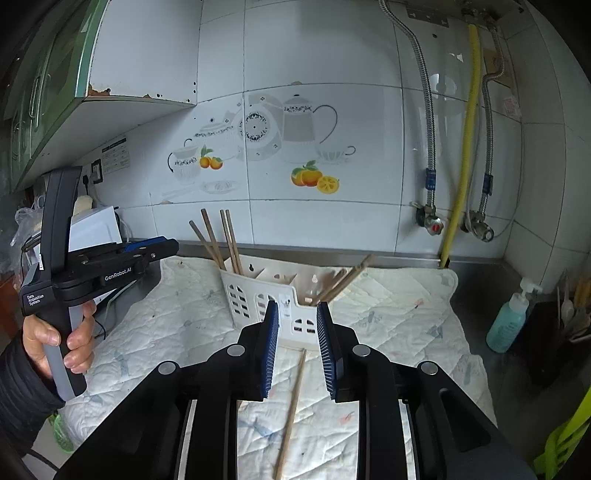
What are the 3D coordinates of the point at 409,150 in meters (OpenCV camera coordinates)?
(0.231, -0.202, 0.384)

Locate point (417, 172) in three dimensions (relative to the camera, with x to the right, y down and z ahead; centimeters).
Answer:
(25.0, -16.0, 39.9)

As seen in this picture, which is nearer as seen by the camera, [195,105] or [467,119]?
[467,119]

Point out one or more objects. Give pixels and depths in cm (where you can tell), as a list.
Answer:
- white caddy [266, 299]
- quilted mat [177, 332]: 41.7 cm

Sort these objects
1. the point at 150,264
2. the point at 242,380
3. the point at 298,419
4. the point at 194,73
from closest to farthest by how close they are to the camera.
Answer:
the point at 242,380
the point at 298,419
the point at 194,73
the point at 150,264

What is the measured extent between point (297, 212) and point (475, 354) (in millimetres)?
497

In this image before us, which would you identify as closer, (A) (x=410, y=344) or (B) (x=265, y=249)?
(A) (x=410, y=344)

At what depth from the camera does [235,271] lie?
1.363ft

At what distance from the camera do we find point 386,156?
0.402m

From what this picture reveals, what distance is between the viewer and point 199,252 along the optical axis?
1.862ft

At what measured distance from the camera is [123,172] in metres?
0.546

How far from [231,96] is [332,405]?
2.023ft

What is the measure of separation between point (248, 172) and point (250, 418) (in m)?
0.471

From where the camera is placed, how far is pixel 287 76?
0.368 meters

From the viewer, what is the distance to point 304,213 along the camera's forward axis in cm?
49.3

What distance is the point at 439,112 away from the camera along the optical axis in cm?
33.0

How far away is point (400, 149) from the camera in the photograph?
0.388 metres

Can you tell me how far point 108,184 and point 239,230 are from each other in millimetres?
562
